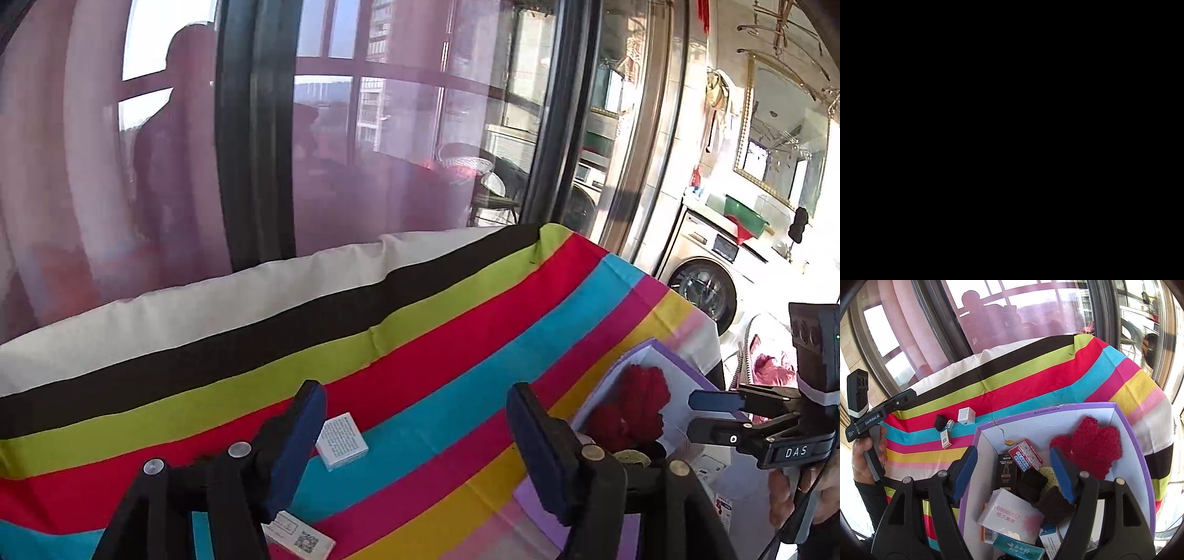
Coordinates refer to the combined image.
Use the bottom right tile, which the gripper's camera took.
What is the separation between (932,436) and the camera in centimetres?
42.2

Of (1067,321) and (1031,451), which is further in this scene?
(1067,321)

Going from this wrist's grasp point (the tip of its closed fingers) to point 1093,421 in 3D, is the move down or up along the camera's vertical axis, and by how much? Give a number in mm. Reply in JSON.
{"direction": "up", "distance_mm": 25}

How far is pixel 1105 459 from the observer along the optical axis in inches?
6.69

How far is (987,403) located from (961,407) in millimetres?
100

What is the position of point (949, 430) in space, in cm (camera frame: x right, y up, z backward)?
(-22.2, -5.5, -41.2)

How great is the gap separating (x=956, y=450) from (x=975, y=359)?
26.9 cm

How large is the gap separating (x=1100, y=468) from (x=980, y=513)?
0.207m

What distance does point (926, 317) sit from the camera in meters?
0.264

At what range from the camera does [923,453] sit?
37.5 cm

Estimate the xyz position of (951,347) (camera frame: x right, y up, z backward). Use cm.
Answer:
(-20.9, 22.2, -36.3)

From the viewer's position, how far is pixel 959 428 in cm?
40.4

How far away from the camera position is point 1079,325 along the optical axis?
1.307 feet

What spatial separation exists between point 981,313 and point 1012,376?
0.884 ft

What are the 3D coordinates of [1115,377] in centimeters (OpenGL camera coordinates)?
(18.9, 6.9, -18.6)

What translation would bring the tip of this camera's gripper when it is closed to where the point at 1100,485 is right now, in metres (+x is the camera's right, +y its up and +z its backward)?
(0.052, -0.008, 0.068)

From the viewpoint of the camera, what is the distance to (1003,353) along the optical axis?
339 millimetres

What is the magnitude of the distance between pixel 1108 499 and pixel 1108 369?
0.824ft

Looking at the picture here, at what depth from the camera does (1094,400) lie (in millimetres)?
247

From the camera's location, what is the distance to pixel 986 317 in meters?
0.370

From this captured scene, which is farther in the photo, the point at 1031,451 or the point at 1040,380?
the point at 1040,380

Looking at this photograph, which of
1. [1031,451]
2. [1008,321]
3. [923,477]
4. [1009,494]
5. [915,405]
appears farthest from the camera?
[915,405]

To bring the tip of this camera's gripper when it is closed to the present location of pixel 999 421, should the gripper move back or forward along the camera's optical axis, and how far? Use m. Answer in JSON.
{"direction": "forward", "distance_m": 0.083}

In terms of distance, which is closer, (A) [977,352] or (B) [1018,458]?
(B) [1018,458]

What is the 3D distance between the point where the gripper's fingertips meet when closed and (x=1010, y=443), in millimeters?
133

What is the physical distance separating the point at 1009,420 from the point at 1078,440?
4.74 inches

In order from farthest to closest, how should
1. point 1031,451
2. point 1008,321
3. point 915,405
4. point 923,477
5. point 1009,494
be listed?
point 915,405
point 1008,321
point 923,477
point 1031,451
point 1009,494
